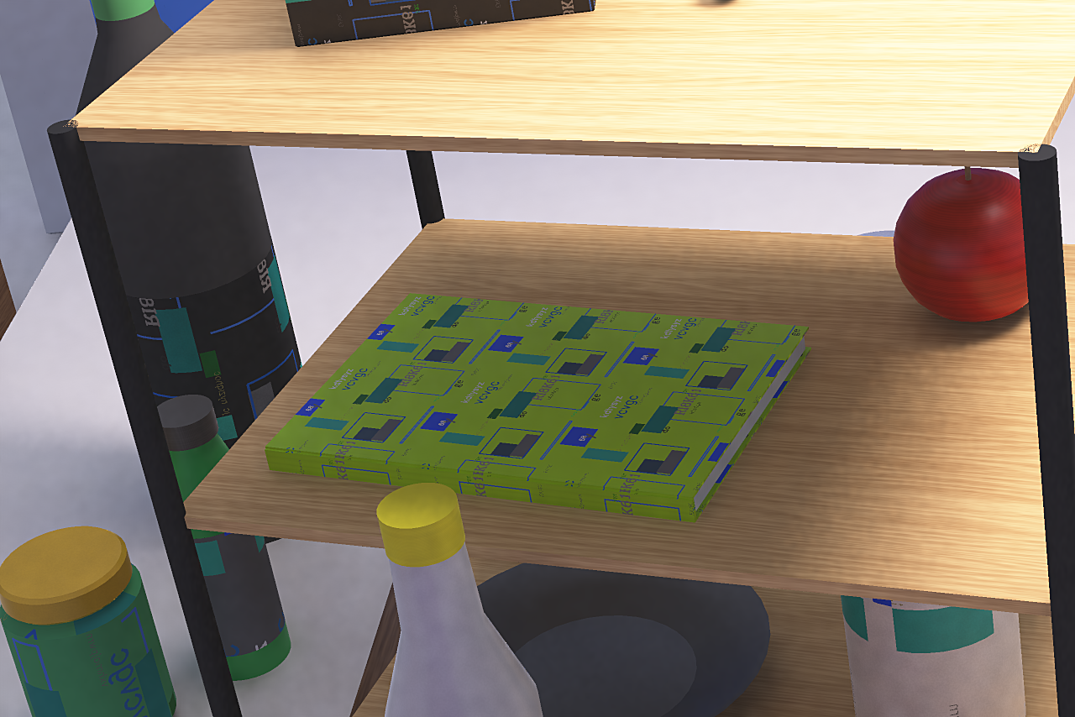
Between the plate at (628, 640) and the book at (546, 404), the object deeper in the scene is the plate.
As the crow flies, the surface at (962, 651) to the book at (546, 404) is 20.3 centimetres.
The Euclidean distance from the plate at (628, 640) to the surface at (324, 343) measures 20.8 centimetres.
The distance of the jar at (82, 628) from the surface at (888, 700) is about 37.1 centimetres.
